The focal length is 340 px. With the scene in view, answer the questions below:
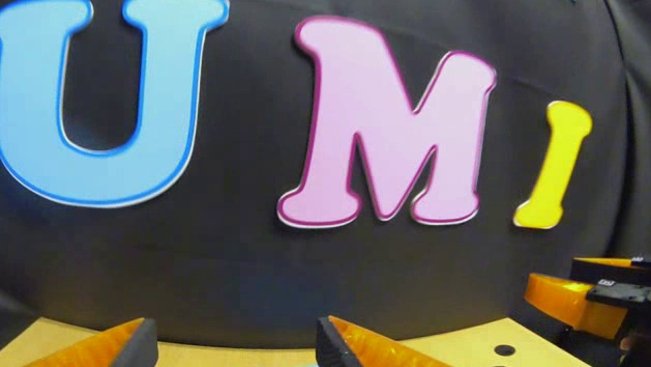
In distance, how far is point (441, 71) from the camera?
1.524 feet

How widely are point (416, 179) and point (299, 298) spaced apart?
0.262 meters

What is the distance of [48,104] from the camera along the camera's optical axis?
0.942ft

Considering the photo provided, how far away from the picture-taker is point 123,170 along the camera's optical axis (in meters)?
0.336

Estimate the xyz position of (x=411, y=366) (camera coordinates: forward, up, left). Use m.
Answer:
(0.099, -0.072, -0.035)

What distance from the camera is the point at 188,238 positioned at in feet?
1.289

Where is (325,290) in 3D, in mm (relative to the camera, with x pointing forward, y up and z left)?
(488, -184, -6)

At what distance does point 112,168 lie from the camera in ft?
1.085

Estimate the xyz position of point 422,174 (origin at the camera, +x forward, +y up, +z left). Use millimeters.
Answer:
(482, 14, -145)

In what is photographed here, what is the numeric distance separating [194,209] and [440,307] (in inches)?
19.84

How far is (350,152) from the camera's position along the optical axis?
43.5 cm

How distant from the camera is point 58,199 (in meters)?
0.313

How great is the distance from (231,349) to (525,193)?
650mm

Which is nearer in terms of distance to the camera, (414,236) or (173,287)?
(173,287)

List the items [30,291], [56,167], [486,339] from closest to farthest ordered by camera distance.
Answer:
[56,167] < [30,291] < [486,339]

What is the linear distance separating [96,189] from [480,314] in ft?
2.591

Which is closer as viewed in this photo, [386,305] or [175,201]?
[175,201]

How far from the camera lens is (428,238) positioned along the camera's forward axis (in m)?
0.518

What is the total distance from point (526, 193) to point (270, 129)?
523 millimetres

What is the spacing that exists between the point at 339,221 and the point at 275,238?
0.089 m

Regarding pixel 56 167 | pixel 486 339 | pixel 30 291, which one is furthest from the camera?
pixel 486 339

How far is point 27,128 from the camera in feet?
0.919
